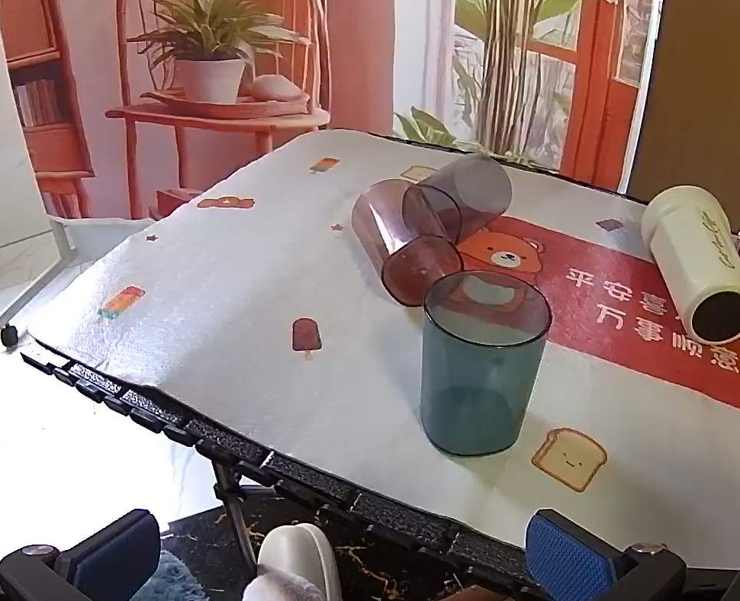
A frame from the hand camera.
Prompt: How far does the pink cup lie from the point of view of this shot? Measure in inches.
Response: 16.7 inches

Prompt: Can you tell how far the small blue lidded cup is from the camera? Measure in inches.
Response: Not in this picture

